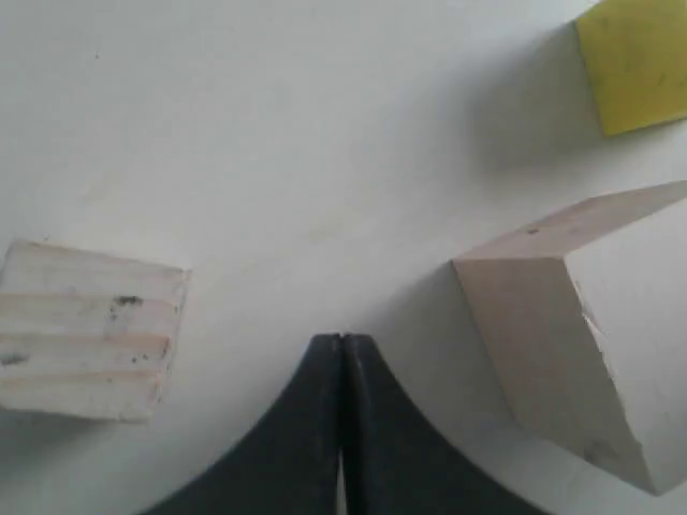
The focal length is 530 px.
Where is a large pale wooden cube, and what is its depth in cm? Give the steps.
Position in the image: (89, 319)
Edges: (71, 414), (98, 253)
Apparent size = √((98 - 71)² + (414 - 253)²) = 163 px
Actual size ≈ 4.7 cm
Depth = focal length · actual size / apparent size = 530 · 4.7 / 163 = 15.3 cm
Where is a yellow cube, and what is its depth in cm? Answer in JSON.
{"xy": [633, 40], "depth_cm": 22.3}
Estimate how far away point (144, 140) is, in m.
0.21
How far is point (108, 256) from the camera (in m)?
0.16
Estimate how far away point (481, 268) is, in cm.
21.3
